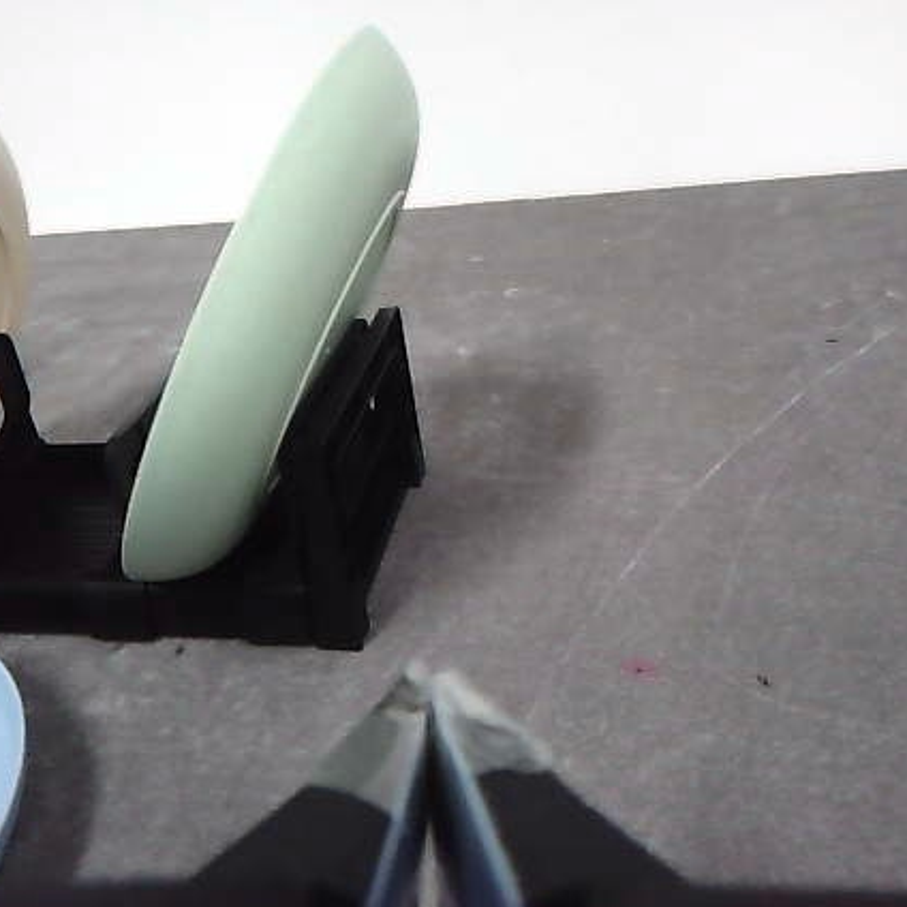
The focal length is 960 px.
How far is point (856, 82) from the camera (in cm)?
66.6
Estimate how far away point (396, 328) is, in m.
0.370
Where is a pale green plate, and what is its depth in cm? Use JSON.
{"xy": [302, 255], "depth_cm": 25.2}
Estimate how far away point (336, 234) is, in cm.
26.0
